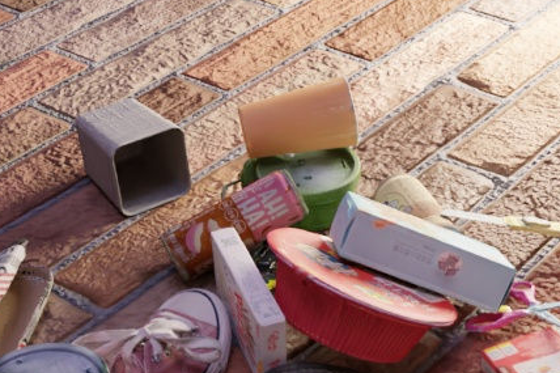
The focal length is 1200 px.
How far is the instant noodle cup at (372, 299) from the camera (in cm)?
112.2
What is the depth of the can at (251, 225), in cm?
124.0
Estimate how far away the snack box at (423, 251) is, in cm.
116.4
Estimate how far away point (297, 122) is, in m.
1.281
